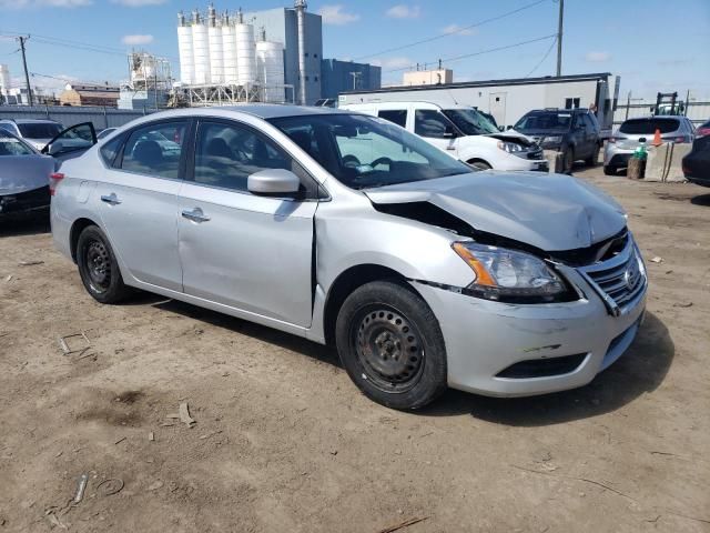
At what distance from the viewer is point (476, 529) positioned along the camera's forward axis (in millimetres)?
2379

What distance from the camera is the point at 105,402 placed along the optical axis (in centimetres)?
349

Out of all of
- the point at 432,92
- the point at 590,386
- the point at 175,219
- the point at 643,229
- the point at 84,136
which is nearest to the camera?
the point at 590,386

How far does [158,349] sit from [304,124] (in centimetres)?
195

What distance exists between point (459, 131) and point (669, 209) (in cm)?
396

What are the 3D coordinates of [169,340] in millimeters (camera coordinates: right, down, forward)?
(-1417, 563, 4406)

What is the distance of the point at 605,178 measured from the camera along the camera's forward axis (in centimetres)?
1506

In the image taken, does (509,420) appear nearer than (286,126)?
Yes

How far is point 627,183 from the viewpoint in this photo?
13703 mm

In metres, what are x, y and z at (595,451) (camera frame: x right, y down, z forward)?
(1.19, 0.92, 2.87)

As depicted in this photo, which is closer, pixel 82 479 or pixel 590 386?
pixel 82 479

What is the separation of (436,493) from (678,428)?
4.67ft

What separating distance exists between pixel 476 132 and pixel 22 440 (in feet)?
33.0

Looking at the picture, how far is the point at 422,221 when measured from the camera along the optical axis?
3145 millimetres

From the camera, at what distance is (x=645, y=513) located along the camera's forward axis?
95.7 inches

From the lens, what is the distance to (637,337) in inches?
166

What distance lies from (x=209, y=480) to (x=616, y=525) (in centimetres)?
180

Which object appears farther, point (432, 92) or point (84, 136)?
point (432, 92)

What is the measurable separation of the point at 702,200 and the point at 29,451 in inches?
454

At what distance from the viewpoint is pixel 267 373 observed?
3.80m

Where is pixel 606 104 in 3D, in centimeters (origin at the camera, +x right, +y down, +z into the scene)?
(1265, -812, 2908)

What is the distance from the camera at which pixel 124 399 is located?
353 centimetres

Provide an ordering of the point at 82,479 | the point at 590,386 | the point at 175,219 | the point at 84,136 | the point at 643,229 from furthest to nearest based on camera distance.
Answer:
the point at 84,136
the point at 643,229
the point at 175,219
the point at 590,386
the point at 82,479
